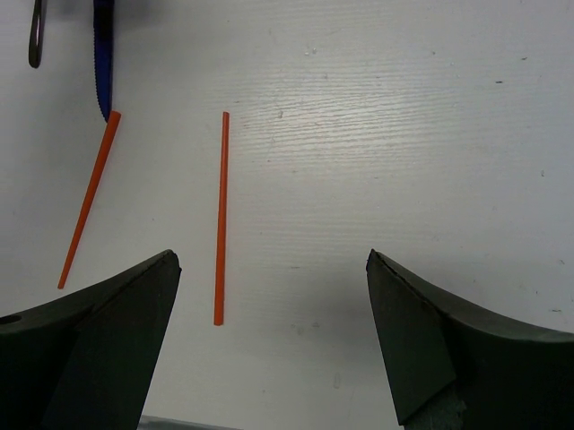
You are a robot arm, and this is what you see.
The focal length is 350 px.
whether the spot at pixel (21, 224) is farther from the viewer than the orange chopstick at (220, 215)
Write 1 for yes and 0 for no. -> 1
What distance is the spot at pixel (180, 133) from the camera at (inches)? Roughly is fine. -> Roughly 12 inches.
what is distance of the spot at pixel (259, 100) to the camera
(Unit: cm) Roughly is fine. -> The camera is 29 centimetres from the spot at pixel (259, 100).
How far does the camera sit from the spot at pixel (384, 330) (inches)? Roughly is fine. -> Depth: 5 inches.
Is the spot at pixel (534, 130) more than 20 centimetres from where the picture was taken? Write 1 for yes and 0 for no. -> 1
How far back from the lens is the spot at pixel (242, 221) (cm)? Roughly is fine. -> Around 31 centimetres.
